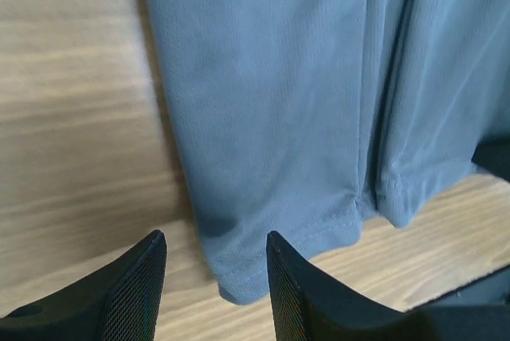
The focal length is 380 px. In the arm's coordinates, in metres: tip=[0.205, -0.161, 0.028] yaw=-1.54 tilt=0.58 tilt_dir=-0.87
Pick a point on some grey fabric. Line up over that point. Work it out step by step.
Grey fabric: pixel (301, 82)
Where the gripper would land: (203, 225)
Gap right in the image ≈ 0.046 m
Gap up in the image ≈ 0.052 m
Image right, in the arm's axes = (cos(yaw), sin(yaw)) = (cos(-1.54), sin(-1.54)) = (0.031, -1.000)
Image up, in the arm's axes = (-sin(yaw), cos(yaw)) = (1.000, 0.031)
Move = gap right × image right + gap up × image up = 0.046 × (0.031, -1.000) + 0.052 × (1.000, 0.031) = (0.053, -0.044) m
Target = tip + move = (0.205, -0.161) + (0.053, -0.044) = (0.258, -0.205) m
Length of the move = √(0.053² + (-0.044)²) = 0.069 m
Lined up before moving (within 0.02 m)? 0.069 ≥ 0.02, so no
